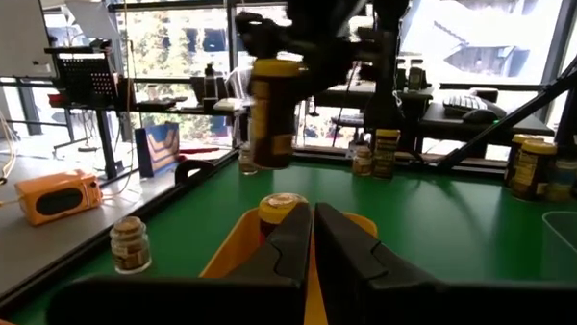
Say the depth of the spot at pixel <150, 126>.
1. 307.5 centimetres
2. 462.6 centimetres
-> 1
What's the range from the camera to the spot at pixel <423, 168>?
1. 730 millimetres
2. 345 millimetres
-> 1
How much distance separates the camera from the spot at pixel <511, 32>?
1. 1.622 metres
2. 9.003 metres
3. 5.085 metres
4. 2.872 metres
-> 4
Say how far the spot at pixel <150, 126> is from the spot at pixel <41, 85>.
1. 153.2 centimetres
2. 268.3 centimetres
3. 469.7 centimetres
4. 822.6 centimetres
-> 1
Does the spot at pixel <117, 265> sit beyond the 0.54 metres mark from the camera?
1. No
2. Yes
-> 1
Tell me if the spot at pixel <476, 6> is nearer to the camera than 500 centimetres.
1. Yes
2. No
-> 1
